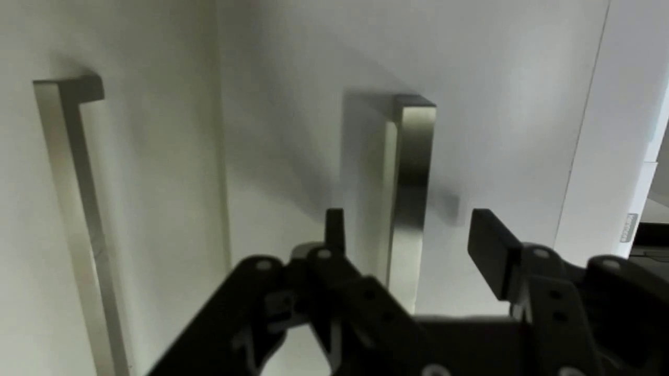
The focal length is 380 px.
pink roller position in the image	pink roller not found
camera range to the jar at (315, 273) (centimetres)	not in the image
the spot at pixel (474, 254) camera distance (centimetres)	16
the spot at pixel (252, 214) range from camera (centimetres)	19
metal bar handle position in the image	(415, 156)
